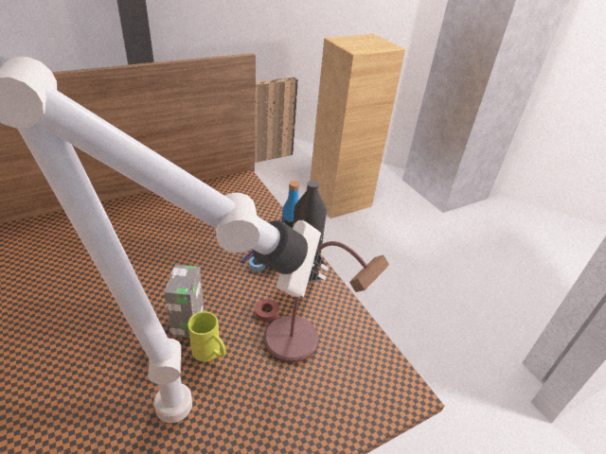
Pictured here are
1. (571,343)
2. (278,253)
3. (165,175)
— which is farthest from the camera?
(571,343)

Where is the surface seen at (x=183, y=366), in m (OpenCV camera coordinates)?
(-0.282, 0.329, 1.042)

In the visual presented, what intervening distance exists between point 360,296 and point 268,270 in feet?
3.943

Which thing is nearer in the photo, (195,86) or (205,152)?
(195,86)

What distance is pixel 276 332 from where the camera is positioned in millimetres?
1117

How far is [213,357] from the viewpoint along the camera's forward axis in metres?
1.062

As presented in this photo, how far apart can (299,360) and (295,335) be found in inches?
2.71

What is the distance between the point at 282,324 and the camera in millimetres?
1137

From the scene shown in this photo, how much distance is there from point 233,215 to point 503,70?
2426 mm

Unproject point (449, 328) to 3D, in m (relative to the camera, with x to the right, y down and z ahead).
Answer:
(0.754, 0.525, 2.282)

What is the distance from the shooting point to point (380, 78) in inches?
95.90

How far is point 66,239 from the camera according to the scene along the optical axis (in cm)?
135.0

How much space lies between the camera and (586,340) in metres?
1.666

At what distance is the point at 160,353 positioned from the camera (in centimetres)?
80.9

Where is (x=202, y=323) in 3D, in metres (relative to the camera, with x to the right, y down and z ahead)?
(-0.242, 0.231, 1.063)

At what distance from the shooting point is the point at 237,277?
128.0cm

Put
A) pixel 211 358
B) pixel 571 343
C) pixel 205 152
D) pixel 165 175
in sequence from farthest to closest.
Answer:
pixel 571 343
pixel 205 152
pixel 211 358
pixel 165 175

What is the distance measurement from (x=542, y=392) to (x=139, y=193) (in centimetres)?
184.6

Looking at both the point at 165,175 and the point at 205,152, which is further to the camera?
the point at 205,152

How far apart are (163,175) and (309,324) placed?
69.4 cm

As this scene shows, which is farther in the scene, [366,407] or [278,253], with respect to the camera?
[366,407]

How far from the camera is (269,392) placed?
3.301ft

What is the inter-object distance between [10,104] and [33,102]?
0.076 ft
